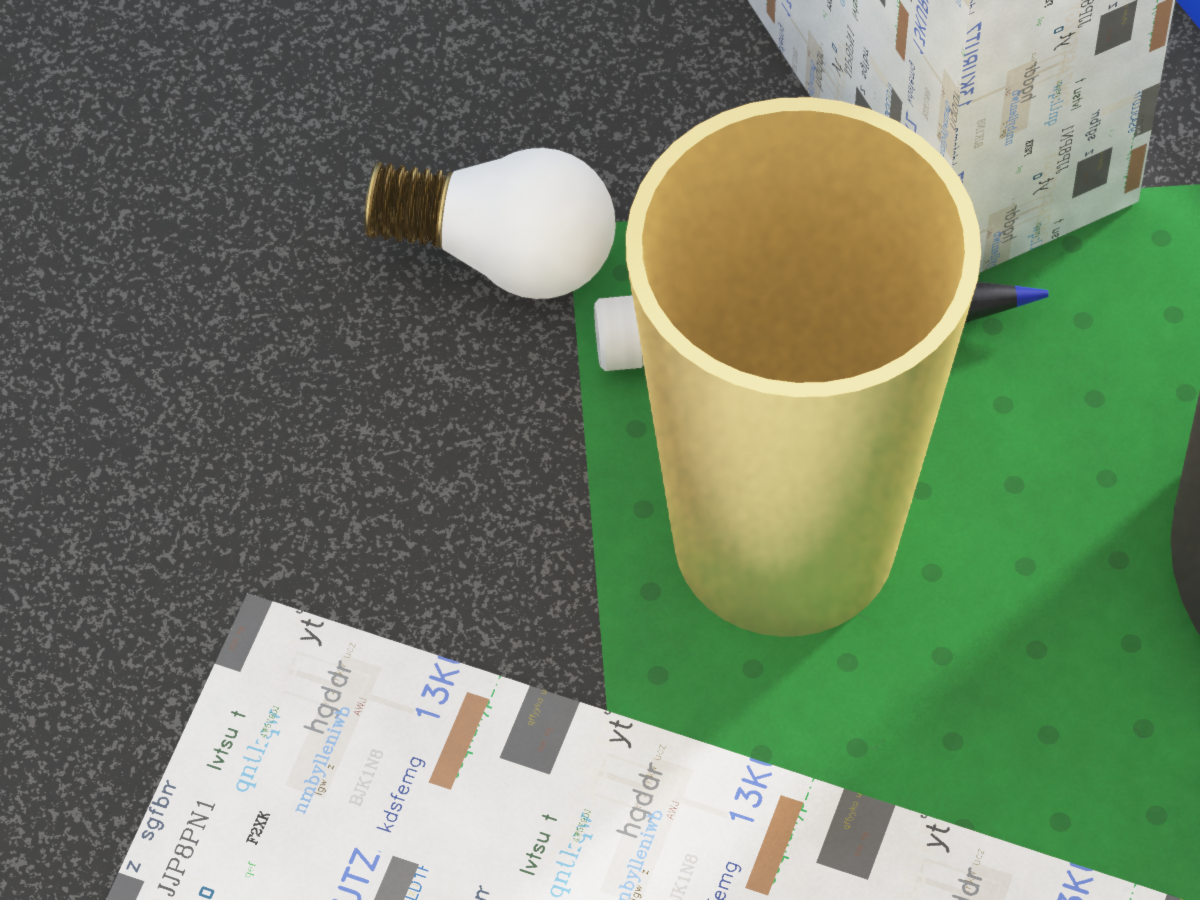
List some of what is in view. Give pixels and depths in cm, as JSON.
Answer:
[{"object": "cup", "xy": [797, 296], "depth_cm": 89.0}]

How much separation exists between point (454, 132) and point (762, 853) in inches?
7.34

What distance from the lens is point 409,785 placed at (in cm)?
89.8

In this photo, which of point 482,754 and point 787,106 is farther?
point 482,754

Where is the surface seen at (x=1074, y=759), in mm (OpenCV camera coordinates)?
(96, 63, 900)

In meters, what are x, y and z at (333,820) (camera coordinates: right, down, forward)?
(-0.054, 0.075, 0.894)

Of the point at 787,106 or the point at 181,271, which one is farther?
the point at 181,271

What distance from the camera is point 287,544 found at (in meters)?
0.926

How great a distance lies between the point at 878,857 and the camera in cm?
88.9

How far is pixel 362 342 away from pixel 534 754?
0.105 meters

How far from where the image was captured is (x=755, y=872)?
888 mm

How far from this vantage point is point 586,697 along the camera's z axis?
2.979 ft

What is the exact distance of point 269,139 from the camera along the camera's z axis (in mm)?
977

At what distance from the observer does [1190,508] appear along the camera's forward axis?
888mm

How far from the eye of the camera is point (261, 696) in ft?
2.979

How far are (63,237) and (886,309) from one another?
194 mm

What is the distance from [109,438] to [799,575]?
0.512 feet

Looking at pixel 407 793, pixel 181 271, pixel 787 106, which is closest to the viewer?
pixel 787 106
